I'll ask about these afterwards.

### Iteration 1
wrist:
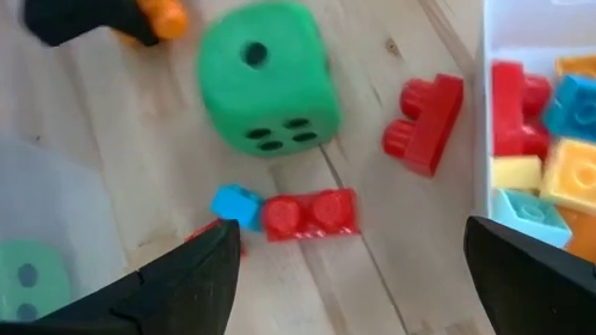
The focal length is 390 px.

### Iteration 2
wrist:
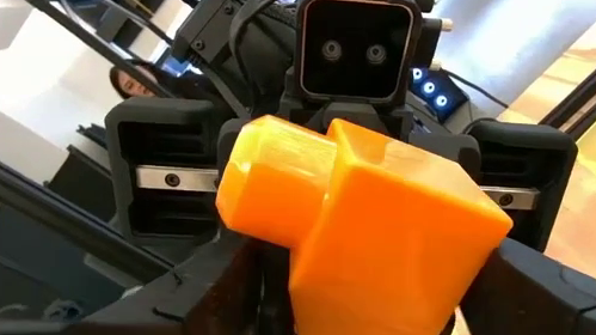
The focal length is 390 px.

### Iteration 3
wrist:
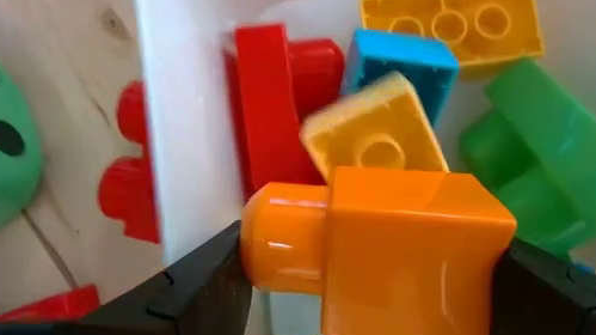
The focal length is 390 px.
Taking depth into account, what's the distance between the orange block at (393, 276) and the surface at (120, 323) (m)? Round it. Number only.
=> 0.05
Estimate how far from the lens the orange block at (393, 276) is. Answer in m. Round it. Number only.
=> 0.08
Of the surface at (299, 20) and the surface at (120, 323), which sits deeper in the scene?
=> surface at (299, 20)
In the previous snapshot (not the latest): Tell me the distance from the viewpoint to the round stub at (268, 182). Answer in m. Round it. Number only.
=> 0.08
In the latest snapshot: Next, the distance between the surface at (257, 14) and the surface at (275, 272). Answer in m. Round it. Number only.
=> 0.13
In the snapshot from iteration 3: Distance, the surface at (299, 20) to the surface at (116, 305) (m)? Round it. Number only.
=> 0.14
